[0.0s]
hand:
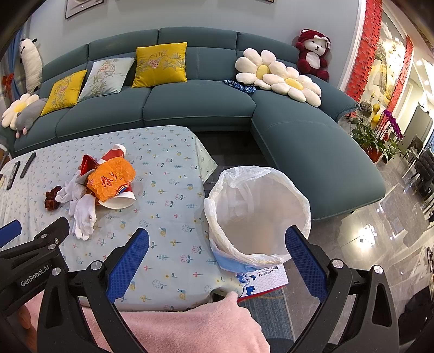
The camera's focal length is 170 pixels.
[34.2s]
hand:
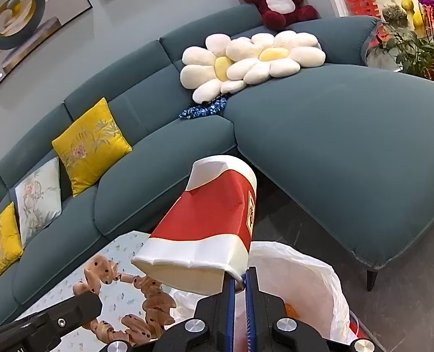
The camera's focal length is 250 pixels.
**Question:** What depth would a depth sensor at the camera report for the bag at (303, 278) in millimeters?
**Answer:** 323 mm.

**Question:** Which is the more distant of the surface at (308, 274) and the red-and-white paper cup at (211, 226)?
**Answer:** The surface at (308, 274).

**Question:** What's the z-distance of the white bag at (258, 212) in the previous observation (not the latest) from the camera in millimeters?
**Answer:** 531 mm.

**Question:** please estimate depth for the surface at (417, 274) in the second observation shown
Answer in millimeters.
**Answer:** 540 mm.

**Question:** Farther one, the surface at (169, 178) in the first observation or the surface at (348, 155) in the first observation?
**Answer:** The surface at (348, 155) in the first observation.

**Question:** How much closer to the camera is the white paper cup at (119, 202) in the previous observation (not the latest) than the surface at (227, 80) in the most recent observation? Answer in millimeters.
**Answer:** 1001 mm.

